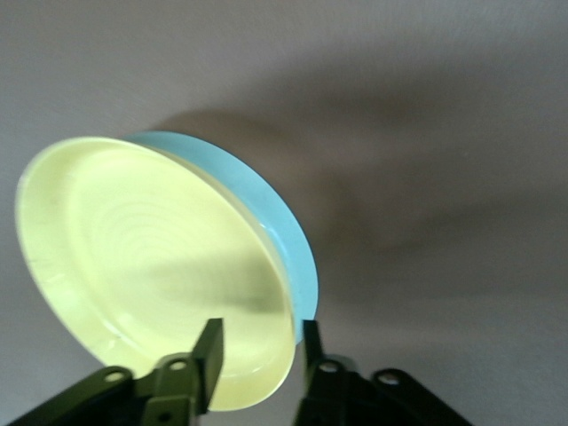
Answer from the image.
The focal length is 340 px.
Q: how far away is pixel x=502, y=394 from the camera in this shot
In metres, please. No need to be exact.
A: 0.19 metres
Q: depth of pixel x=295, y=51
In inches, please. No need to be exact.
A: 6 inches
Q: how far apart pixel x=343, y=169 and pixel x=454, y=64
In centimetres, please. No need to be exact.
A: 6 centimetres
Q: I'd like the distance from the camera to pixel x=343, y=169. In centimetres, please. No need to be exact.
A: 17 centimetres
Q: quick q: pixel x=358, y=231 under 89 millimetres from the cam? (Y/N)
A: N
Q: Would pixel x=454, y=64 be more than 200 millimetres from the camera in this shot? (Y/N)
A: N
